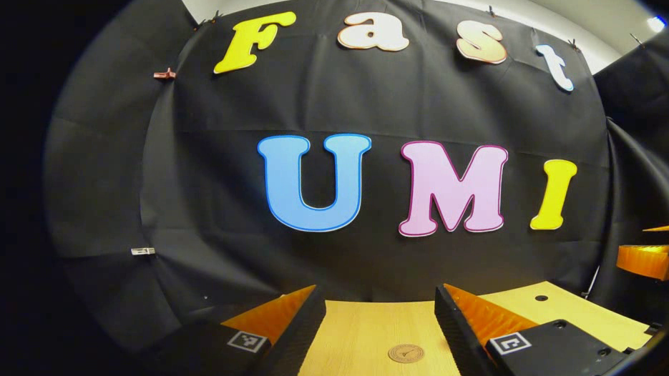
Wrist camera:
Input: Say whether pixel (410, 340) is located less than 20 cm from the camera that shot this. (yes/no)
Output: no
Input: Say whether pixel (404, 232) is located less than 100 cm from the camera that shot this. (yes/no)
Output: yes
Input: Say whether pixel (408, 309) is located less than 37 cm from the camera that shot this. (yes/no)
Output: no
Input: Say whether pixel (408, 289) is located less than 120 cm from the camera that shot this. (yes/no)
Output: yes
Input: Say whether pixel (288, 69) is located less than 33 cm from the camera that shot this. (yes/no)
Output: no
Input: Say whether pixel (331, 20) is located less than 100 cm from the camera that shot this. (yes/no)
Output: yes
